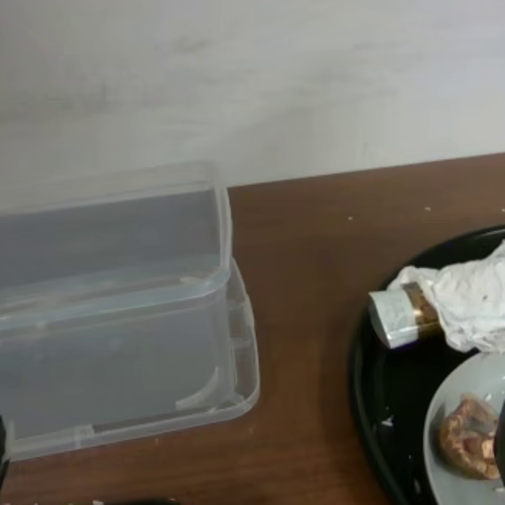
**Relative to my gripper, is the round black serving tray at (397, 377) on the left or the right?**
My answer: right.

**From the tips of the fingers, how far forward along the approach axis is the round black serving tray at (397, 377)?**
Roughly 0.184m.

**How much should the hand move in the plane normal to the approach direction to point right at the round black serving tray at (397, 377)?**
It's 0.092m to the right and 0.144m down in the gripper's frame.

